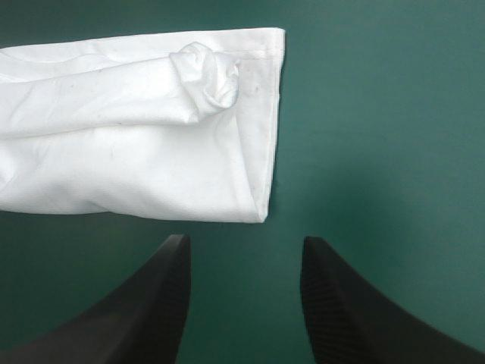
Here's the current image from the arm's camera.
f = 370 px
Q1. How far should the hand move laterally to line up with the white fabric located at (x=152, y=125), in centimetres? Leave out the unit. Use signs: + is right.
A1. -6.4

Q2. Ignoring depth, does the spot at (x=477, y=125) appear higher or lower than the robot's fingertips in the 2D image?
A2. higher

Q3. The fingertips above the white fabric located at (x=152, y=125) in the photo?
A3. no

